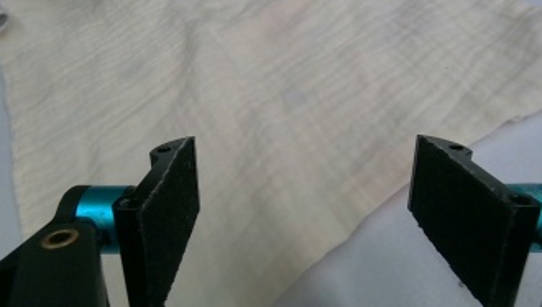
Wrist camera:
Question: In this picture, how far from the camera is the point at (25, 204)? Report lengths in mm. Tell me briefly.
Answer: The point at (25, 204) is at a depth of 179 millimetres.

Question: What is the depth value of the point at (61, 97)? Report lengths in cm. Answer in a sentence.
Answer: From the viewpoint of this photo, the point at (61, 97) is 21.8 centimetres away.

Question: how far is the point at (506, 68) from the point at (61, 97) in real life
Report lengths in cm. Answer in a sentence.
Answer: A straight line from the point at (61, 97) to the point at (506, 68) would be 25.0 centimetres long.

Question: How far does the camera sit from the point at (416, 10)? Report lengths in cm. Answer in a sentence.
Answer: The point at (416, 10) lies at roughly 20.9 centimetres from the camera.

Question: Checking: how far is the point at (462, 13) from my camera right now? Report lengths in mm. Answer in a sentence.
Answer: In camera coordinates, the point at (462, 13) has a depth of 202 millimetres.

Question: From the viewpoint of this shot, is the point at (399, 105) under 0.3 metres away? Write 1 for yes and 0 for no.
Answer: 1

